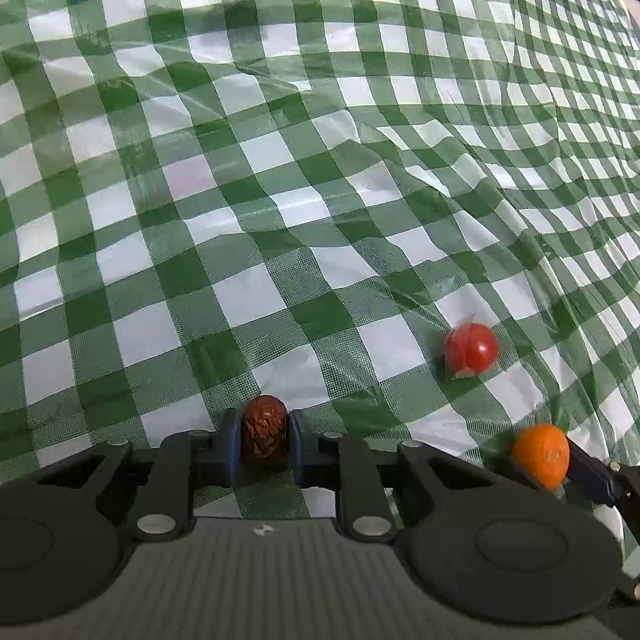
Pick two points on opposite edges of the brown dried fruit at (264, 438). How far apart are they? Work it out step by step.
Actual size ≈ 2.8 cm
Opposite edges: (264, 395), (264, 464)
Size in pixels = 464 − 395 = 69 px
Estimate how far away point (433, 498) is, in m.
0.064
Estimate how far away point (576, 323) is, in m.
0.195
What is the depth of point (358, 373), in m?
0.181
